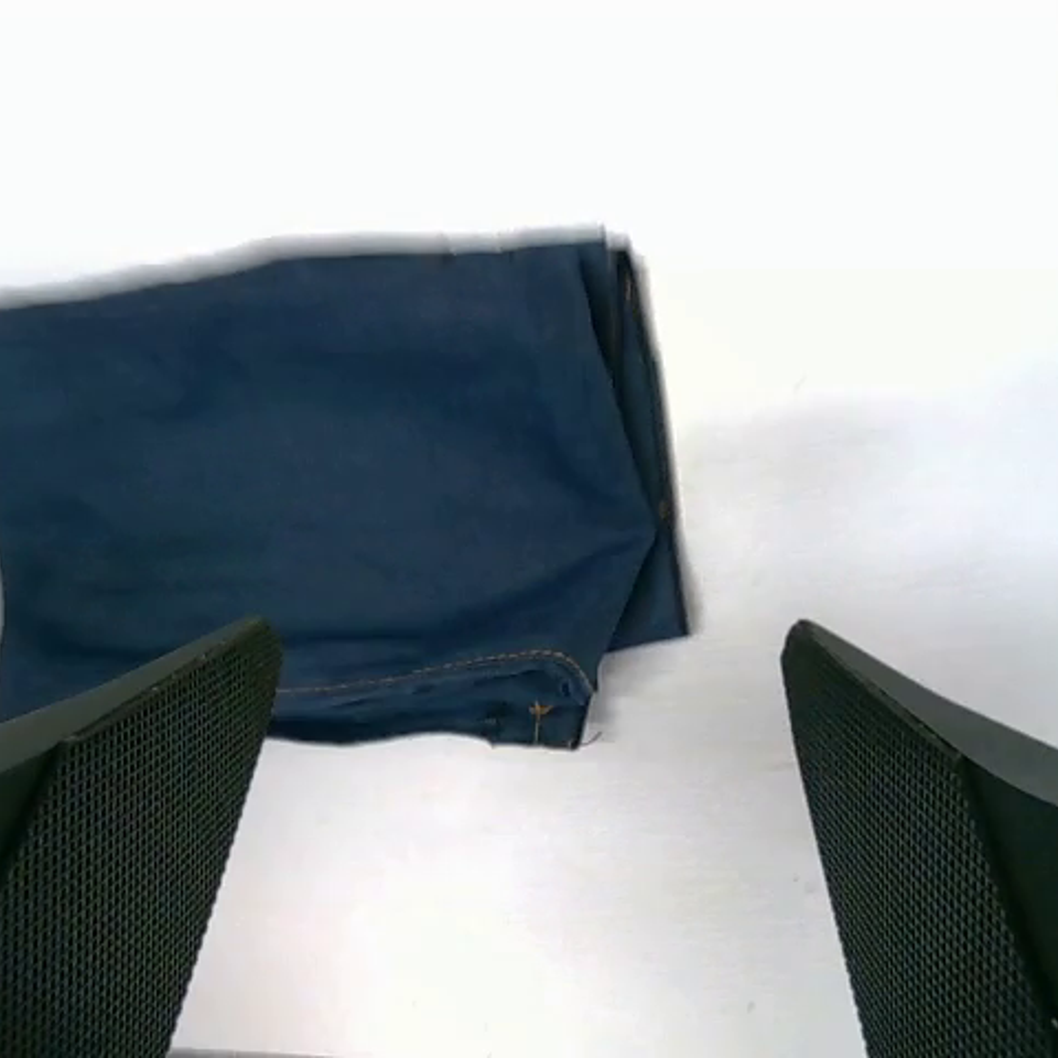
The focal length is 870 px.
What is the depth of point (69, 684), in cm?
43.6
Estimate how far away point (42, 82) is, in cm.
40.4
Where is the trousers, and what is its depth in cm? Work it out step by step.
Location: (300, 488)
Edge pixels: (303, 255), (341, 742)
Size in pixels = √((341 - 303)² + (742 - 255)²) = 488 px
Actual size ≈ 21.7 cm
Depth = focal length × actual size / size in pixels = 870 × 21.7 / 488 = 38.7 cm
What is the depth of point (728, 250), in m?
0.334
